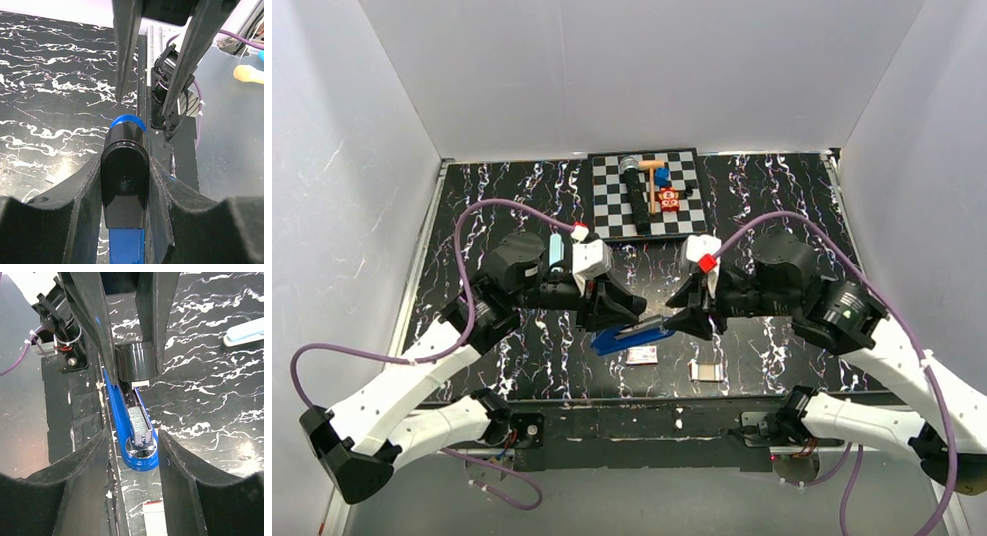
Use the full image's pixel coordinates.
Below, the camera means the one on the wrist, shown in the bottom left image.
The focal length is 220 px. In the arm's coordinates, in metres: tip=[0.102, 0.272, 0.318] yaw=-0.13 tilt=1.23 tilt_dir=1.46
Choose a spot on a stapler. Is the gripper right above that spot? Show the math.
Stapler: at (143, 461)
Going straight down, the gripper lands at: (135, 444)
Offset right in the image ≈ 0.006 m
Offset up in the image ≈ -0.013 m
Image right, in the arm's axes = (cos(yaw), sin(yaw)) = (cos(-0.13), sin(-0.13)) = (0.992, -0.130)
Image up, in the arm's axes = (-sin(yaw), cos(yaw)) = (0.130, 0.992)
Move = offset right · image right + offset up · image up = 0.006 · (0.992, -0.130) + (-0.013) · (0.130, 0.992) = (0.004, -0.014) m
New position = tip + move = (0.102, 0.272) + (0.004, -0.014) = (0.106, 0.258) m
Length of the move = √(0.004² + (-0.014)²) = 0.015 m
Lined up (within 0.02 m)? 0.015 < 0.02, so yes
